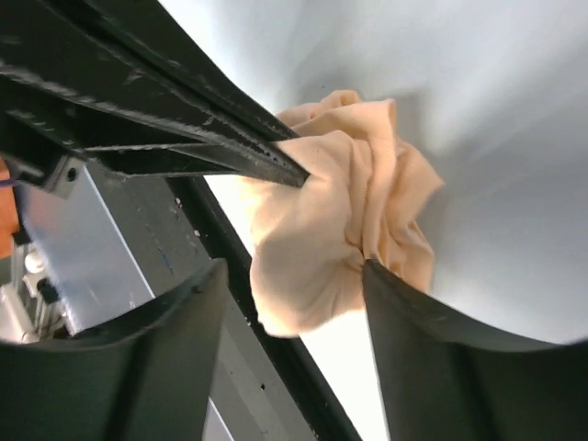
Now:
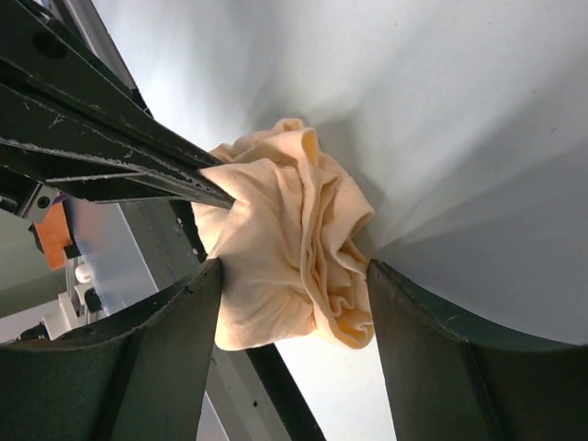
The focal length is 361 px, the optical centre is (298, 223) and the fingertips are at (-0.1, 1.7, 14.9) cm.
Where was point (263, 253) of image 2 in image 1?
[332, 230]
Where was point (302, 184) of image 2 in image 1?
[373, 157]
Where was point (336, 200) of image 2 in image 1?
[405, 175]
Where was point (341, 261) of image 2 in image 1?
[409, 234]
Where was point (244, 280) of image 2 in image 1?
[309, 260]
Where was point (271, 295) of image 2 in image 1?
[332, 274]
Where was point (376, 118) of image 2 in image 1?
[447, 93]
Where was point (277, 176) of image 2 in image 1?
[353, 149]
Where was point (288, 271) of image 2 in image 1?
[349, 248]
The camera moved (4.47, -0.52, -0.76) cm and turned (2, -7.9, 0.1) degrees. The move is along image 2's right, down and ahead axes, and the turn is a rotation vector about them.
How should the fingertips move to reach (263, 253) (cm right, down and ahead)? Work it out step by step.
Same point in image 1: (332, 230)
Lens distortion: small
With the camera's turn undone = (332, 230) rotated by (-2, 7.9, -0.1) degrees = (383, 243)
Disparity in x = 383 - 263 = 120 px
Pixels from centre = 383 - 298 = 85 px
Depth = (focal length * move right - pixels from centre * move ahead) / disparity = (361 * 4.47 - 85 * (-0.76)) / 120 = (1613.67 - (-64.6)) / 120 = 1678.27 / 120 = 14.0 cm
Right of the camera = (x - centre x) * depth / focal length = (263 - 298) * 14.0 / 361 = -1.4 cm
Down from the camera = (y - centre y) * depth / focal length = (253 - 223) * 14.0 / 361 = 1.2 cm
From the fingertips = (right, down, depth) - fingertips = (-1.4, 1.2, 14.0) - (-0.1, 1.7, 14.9) = (-1.3, -0.5, -0.9) cm
Is that point where the fingertips would close? maybe
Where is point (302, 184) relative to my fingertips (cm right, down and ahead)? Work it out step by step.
Same point in image 1: (373, 157)
Lens distortion: small
With the camera's turn undone = (373, 157) rotated by (-2, 7.9, -0.1) degrees = (426, 167)
Disparity in x = 426 - 302 = 124 px
Pixels from centre = 426 - 298 = 128 px
Depth = (focal length * move right - pixels from centre * move ahead) / disparity = (361 * 4.47 - 128 * (-0.76)) / 124 = (1613.67 - (-97.28)) / 124 = 1710.95 / 124 = 13.8 cm
Right of the camera = (x - centre x) * depth / focal length = (302 - 298) * 13.8 / 361 = 0.2 cm
Down from the camera = (y - centre y) * depth / focal length = (184 - 223) * 13.8 / 361 = -1.5 cm
From the fingertips = (right, down, depth) - fingertips = (0.2, -1.5, 13.8) - (-0.1, 1.7, 14.9) = (0.3, -3.2, -1.1) cm
Is that point where the fingertips would close? no
